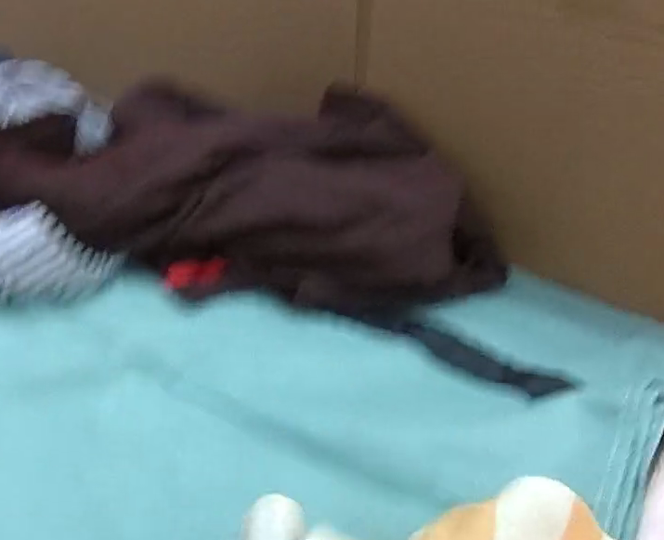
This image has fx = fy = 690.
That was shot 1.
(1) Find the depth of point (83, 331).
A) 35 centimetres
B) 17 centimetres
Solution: A) 35 centimetres
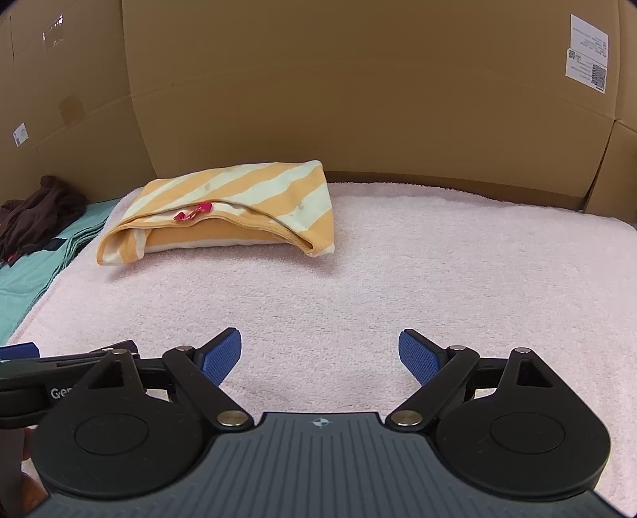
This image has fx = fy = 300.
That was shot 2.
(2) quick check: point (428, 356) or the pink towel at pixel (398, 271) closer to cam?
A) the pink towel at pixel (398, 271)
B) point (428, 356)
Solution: B) point (428, 356)
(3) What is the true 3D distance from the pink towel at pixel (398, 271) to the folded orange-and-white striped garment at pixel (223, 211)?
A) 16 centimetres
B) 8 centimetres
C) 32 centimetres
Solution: A) 16 centimetres
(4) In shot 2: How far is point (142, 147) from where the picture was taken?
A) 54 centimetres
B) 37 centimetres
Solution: B) 37 centimetres
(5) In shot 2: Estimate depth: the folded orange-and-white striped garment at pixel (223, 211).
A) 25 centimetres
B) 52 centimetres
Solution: A) 25 centimetres
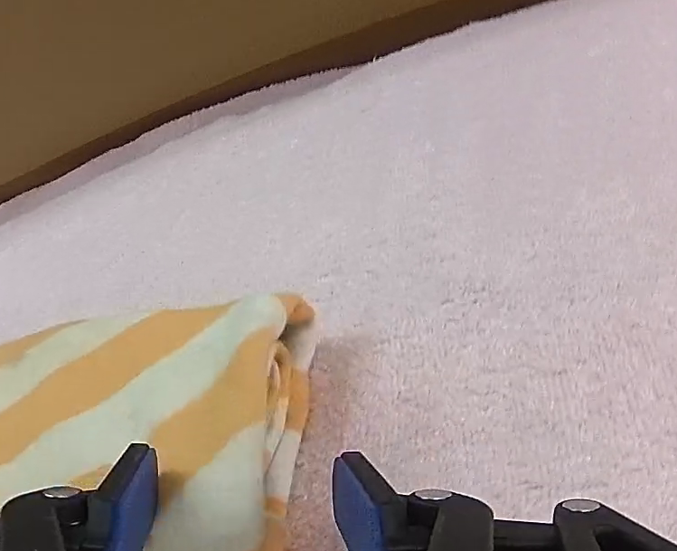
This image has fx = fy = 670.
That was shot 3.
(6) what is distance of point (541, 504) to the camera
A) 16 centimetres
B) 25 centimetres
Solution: A) 16 centimetres
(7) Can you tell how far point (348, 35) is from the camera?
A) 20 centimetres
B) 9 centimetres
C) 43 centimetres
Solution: C) 43 centimetres
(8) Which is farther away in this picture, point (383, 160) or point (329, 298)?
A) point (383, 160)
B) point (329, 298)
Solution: A) point (383, 160)
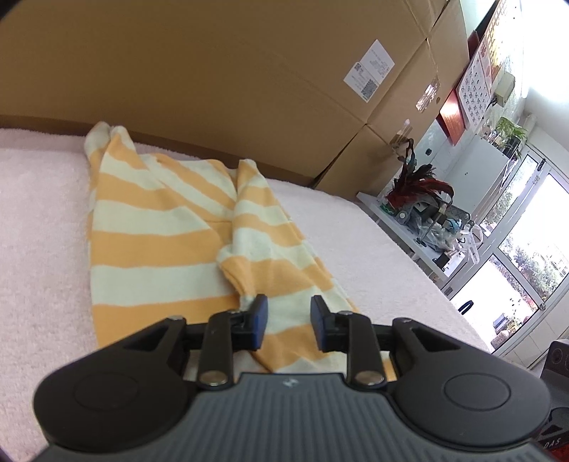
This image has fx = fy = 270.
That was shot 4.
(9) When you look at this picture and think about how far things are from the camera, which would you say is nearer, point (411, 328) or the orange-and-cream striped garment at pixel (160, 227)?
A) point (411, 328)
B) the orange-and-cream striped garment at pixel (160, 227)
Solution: A) point (411, 328)
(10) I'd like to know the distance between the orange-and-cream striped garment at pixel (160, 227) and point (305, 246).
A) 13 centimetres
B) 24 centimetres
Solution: A) 13 centimetres
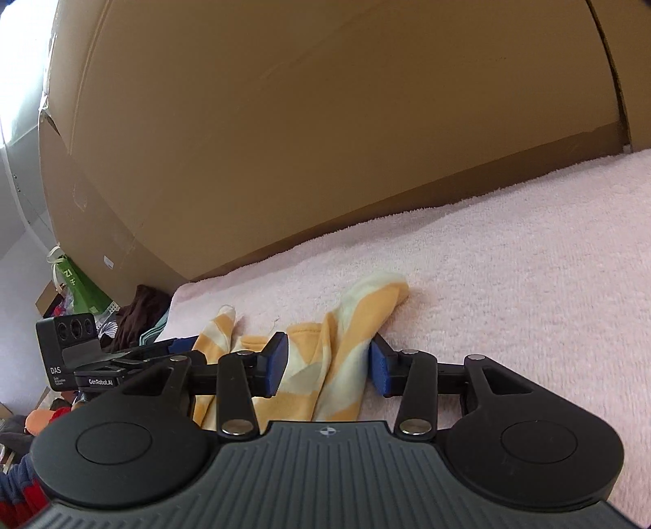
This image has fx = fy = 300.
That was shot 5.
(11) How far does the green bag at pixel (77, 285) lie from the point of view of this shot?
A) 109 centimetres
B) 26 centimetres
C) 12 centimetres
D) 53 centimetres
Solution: A) 109 centimetres
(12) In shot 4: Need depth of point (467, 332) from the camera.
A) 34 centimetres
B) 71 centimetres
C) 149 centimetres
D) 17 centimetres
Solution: A) 34 centimetres
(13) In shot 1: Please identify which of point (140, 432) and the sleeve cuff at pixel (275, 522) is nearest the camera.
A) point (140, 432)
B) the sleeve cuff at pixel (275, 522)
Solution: B) the sleeve cuff at pixel (275, 522)
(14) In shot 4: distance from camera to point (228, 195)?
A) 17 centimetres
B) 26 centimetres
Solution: B) 26 centimetres
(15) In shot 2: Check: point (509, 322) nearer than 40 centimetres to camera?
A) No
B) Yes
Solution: B) Yes
